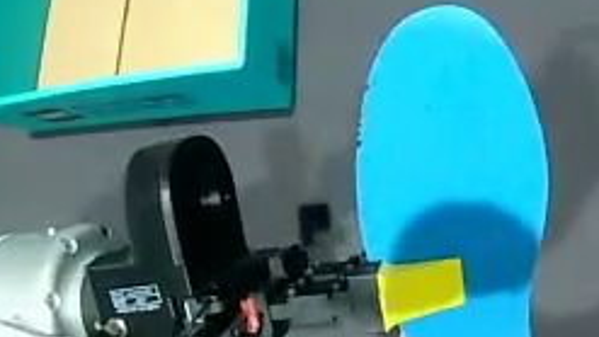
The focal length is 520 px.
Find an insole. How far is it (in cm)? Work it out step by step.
Position in the image: (459, 241)
Edges: (364, 248), (539, 248)
Apparent size = 539 - 364 = 175 px
Real size ~ 8.1 cm
Depth = focal length * real size / apparent size = 520 * 8.1 / 175 = 24.1 cm
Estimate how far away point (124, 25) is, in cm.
54.9
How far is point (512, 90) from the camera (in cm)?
21.6
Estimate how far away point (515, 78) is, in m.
0.216
